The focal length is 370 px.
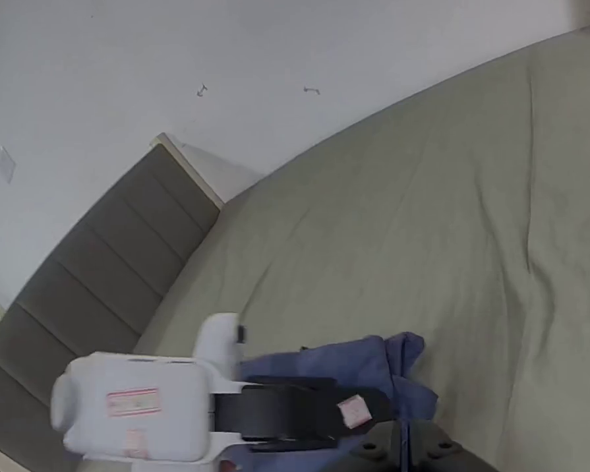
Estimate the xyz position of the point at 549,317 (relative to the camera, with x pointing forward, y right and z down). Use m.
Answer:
(0.265, 0.217, 0.069)

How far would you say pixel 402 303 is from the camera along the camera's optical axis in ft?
1.344

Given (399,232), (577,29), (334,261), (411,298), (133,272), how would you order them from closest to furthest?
(411,298), (399,232), (334,261), (577,29), (133,272)

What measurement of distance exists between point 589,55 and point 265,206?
3.021ft

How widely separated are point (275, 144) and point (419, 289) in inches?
40.22

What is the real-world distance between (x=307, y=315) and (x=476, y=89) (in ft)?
2.170

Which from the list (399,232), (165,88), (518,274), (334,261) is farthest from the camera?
(165,88)

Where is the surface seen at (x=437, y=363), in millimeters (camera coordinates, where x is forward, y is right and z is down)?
(316, 129, 120)

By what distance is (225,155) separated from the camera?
4.646 ft

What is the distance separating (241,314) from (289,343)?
7.32 inches

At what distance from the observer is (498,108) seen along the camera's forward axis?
0.633 metres

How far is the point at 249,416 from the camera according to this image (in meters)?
0.202

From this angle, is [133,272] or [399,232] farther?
[133,272]

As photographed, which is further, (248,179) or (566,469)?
(248,179)

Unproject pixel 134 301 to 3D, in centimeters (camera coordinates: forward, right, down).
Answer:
(108.3, -49.4, 18.3)

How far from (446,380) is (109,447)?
0.900ft

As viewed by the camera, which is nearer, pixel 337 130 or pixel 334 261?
pixel 334 261

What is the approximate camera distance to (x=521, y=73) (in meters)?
0.707

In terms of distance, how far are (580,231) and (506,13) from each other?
0.860m

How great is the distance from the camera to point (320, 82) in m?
1.140

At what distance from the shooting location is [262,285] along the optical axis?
2.292ft

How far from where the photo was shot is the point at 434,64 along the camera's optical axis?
99.0 cm

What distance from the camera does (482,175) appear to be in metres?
0.493
